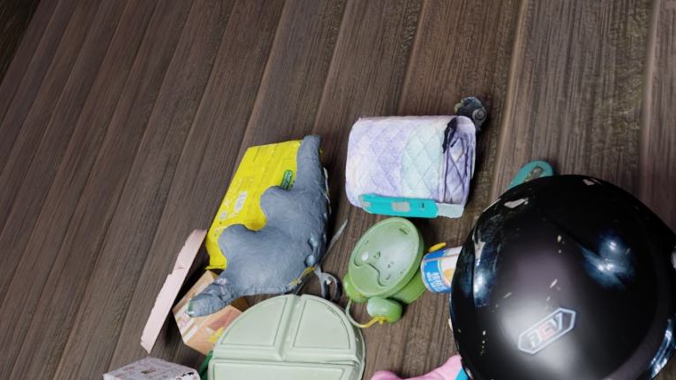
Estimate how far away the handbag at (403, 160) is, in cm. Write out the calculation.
Edges: (345, 164), (475, 164)
True span ≈ 18.1 cm
Span in pixels = 475 - 345 = 130 px
Focal length ≈ 820 px
Depth = focal length * true span / span in pixels = 820 * 18.1 / 130 = 114.2 cm
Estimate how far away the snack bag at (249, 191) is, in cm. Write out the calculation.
Edges: (282, 141), (218, 270)
True span ≈ 23.5 cm
Span in pixels = sqrt((282 - 218)^2 + (270 - 141)^2) = 144 px
Depth = focal length * true span / span in pixels = 820 * 23.5 / 144 = 133.8 cm
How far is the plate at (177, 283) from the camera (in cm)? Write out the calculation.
Edges: (199, 229), (142, 348)
True span ≈ 22.1 cm
Span in pixels = sqrt((199 - 142)^2 + (348 - 229)^2) = 132 px
Depth = focal length * true span / span in pixels = 820 * 22.1 / 132 = 137.3 cm
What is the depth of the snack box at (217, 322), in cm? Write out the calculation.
Edges: (245, 298), (199, 352)
True span ≈ 11.4 cm
Span in pixels = sqrt((245 - 199)^2 + (352 - 298)^2) = 71 px
Depth = focal length * true span / span in pixels = 820 * 11.4 / 71 = 131.7 cm
